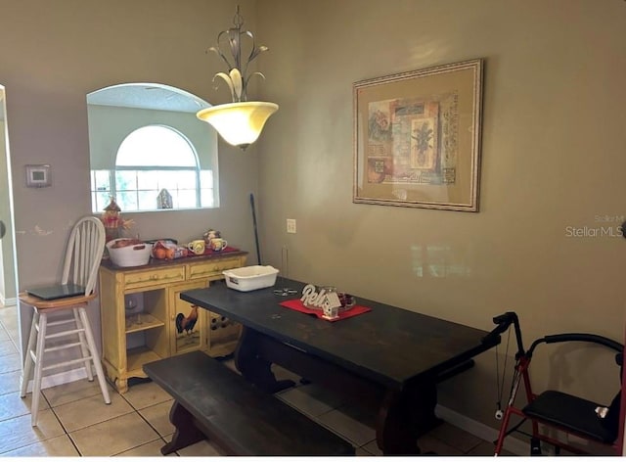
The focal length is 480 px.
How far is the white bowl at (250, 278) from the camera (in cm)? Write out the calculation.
Endpoints: (225, 281), (278, 272)
True span ≈ 34.6 cm
Span in pixels = √((278 − 225)² + (281 − 272)²) = 54 px
Distance from the camera = focal length × true span ÷ span in pixels = 480 × 34.6 ÷ 54 = 307.6 cm
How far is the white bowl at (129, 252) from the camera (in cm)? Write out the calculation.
Endpoints: (106, 248), (152, 248)
True span ≈ 31.4 cm
Span in pixels = 152 − 106 = 46 px
Distance from the camera = focal length × true span ÷ span in pixels = 480 × 31.4 ÷ 46 = 327.7 cm
